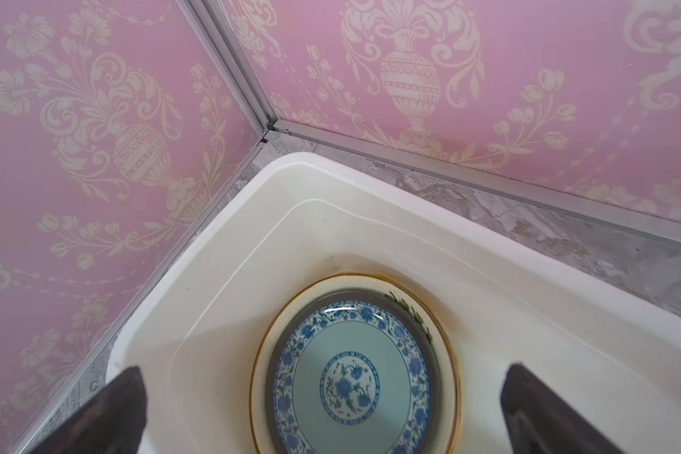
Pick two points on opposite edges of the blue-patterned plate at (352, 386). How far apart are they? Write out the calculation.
Physical size ~ 15.0 cm
Opposite edges: (266, 381), (439, 411)
Size in the image = sqrt((439 - 266)**2 + (411 - 381)**2) = 176 px
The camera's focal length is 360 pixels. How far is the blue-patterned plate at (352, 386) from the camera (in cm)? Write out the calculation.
Depth = focal length * physical size / size in the image = 360 * 15.0 / 176 = 30.7 cm
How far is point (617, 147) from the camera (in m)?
0.35
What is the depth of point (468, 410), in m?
0.32
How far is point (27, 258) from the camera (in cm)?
47.1
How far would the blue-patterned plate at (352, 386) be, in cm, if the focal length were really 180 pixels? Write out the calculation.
Depth = focal length * physical size / size in the image = 180 * 15.0 / 176 = 15.3 cm
